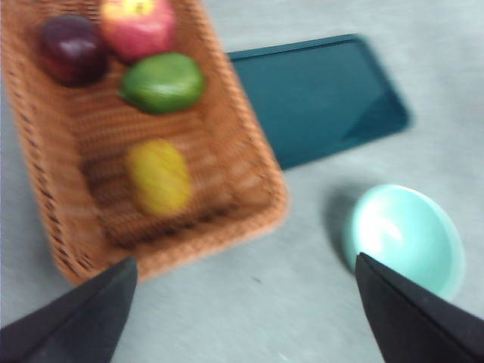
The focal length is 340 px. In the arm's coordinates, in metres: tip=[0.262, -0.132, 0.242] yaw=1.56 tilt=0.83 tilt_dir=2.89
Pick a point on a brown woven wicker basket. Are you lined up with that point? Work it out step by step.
Brown woven wicker basket: at (257, 162)
Where the gripper would land if it went straight down: (190, 315)
Error right in the image: about 0.049 m
Error up in the image: about 0.132 m
Image right, in the arm's axes = (cos(yaw), sin(yaw)) = (cos(1.56), sin(1.56)) = (0.011, 1.000)
Image up, in the arm's axes = (-sin(yaw), cos(yaw)) = (-1.000, 0.011)
Move = error right * image right + error up * image up = 0.049 * (0.011, 1.000) + 0.132 * (-1.000, 0.011) = (-0.131, 0.050) m
Goal = tip + move = (0.262, -0.132) + (-0.131, 0.050) = (0.131, -0.082) m
Distance to move = sqrt((-0.131)^2 + 0.050^2) = 0.140 m
Lined up (within 0.02 m)? 0.140 >= 0.02, so no
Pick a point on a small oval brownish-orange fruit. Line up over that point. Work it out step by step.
Small oval brownish-orange fruit: at (157, 178)
Where the gripper would land if it went straight down: (190, 315)
Error right in the image: about -0.041 m
Error up in the image: about 0.105 m
Image right, in the arm's axes = (cos(yaw), sin(yaw)) = (cos(1.56), sin(1.56)) = (0.011, 1.000)
Image up, in the arm's axes = (-sin(yaw), cos(yaw)) = (-1.000, 0.011)
Move = error right * image right + error up * image up = -0.041 * (0.011, 1.000) + 0.105 * (-1.000, 0.011) = (-0.105, -0.040) m
Goal = tip + move = (0.262, -0.132) + (-0.105, -0.040) = (0.157, -0.172) m
Distance to move = sqrt((-0.105)^2 + (-0.040)^2) = 0.112 m
Lined up before the move (within 0.02 m)? 0.112 >= 0.02, so no
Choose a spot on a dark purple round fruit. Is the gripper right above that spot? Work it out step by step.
Dark purple round fruit: at (72, 49)
Where the gripper would land if it went straight down: (190, 315)
Error right in the image: about -0.125 m
Error up in the image: about 0.213 m
Image right, in the arm's axes = (cos(yaw), sin(yaw)) = (cos(1.56), sin(1.56)) = (0.011, 1.000)
Image up, in the arm's axes = (-sin(yaw), cos(yaw)) = (-1.000, 0.011)
Move = error right * image right + error up * image up = -0.125 * (0.011, 1.000) + 0.213 * (-1.000, 0.011) = (-0.214, -0.123) m
Goal = tip + move = (0.262, -0.132) + (-0.214, -0.123) = (0.048, -0.255) m
Distance to move = sqrt((-0.214)^2 + (-0.123)^2) = 0.247 m
Lined up (within 0.02 m)? 0.247 >= 0.02, so no
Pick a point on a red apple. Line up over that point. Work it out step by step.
Red apple: at (138, 28)
Where the gripper would land if it went straight down: (190, 315)
Error right in the image: about -0.073 m
Error up in the image: about 0.242 m
Image right, in the arm's axes = (cos(yaw), sin(yaw)) = (cos(1.56), sin(1.56)) = (0.011, 1.000)
Image up, in the arm's axes = (-sin(yaw), cos(yaw)) = (-1.000, 0.011)
Move = error right * image right + error up * image up = -0.073 * (0.011, 1.000) + 0.242 * (-1.000, 0.011) = (-0.243, -0.070) m
Goal = tip + move = (0.262, -0.132) + (-0.243, -0.070) = (0.019, -0.202) m
Distance to move = sqrt((-0.243)^2 + (-0.070)^2) = 0.253 m
Lined up before the move (within 0.02 m)? 0.253 >= 0.02, so no
